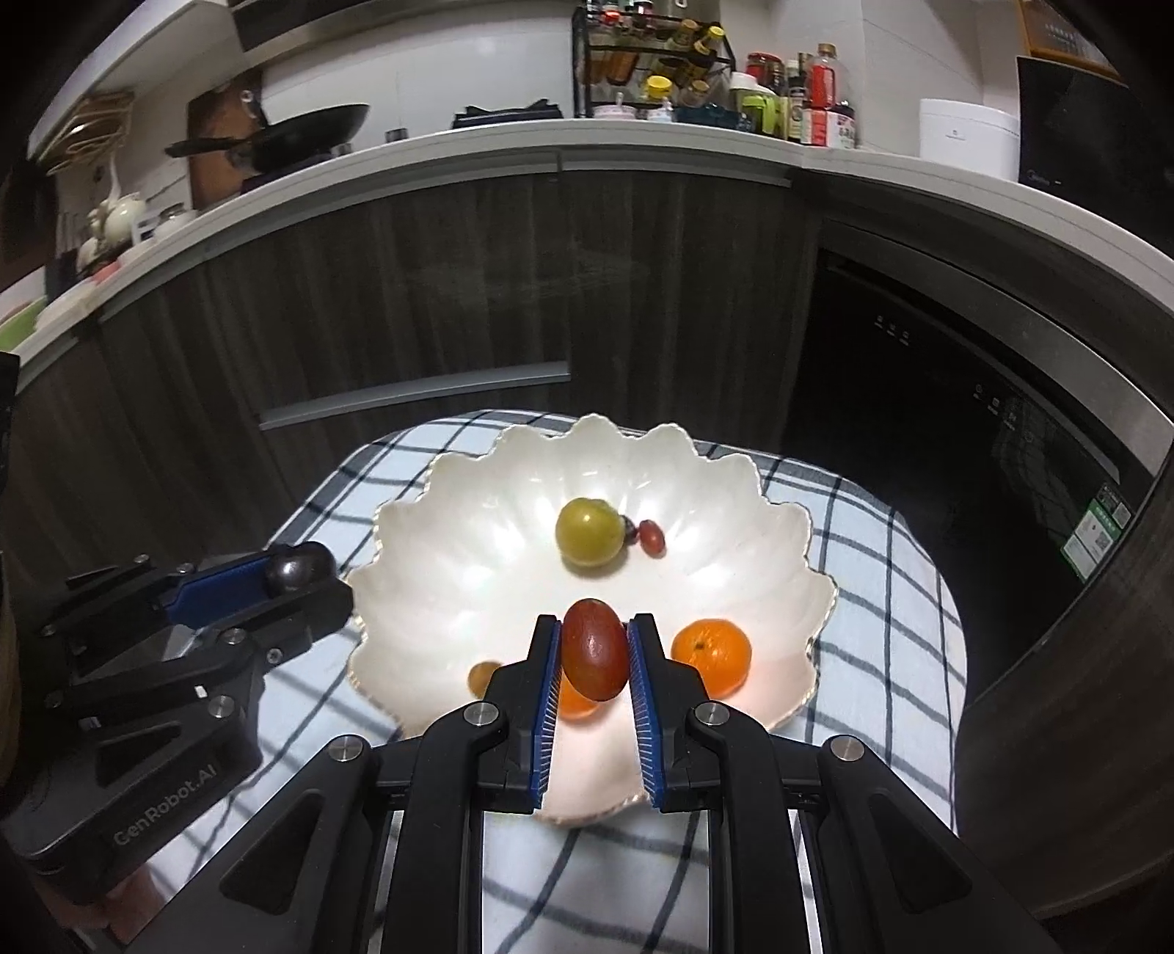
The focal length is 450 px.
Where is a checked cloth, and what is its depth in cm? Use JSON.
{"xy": [625, 882], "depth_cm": 16.8}
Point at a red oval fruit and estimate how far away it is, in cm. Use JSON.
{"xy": [593, 634], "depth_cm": 11.2}
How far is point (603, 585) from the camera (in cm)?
30.9
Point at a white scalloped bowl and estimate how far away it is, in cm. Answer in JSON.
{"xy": [454, 588], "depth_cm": 29.9}
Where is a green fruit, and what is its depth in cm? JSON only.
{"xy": [588, 531], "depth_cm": 29.3}
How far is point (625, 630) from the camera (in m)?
0.119
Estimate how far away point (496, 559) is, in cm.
32.5
